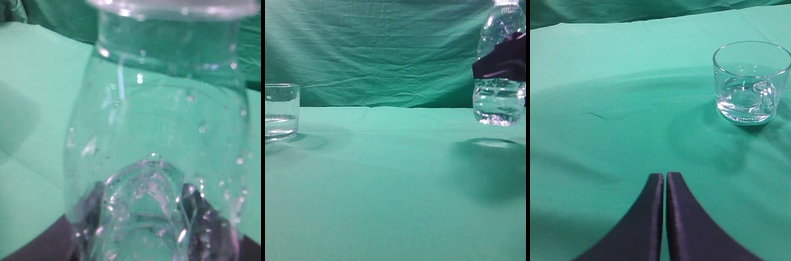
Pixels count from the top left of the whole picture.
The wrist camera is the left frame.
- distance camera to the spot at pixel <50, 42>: 65 centimeters
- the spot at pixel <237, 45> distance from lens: 45 centimeters
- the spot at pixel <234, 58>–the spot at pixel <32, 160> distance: 36 centimeters
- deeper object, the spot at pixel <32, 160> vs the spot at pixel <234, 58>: the spot at pixel <234, 58>
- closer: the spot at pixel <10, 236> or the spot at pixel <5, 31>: the spot at pixel <10, 236>
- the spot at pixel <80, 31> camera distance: 67 centimeters
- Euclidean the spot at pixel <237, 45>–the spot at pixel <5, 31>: 59 centimeters
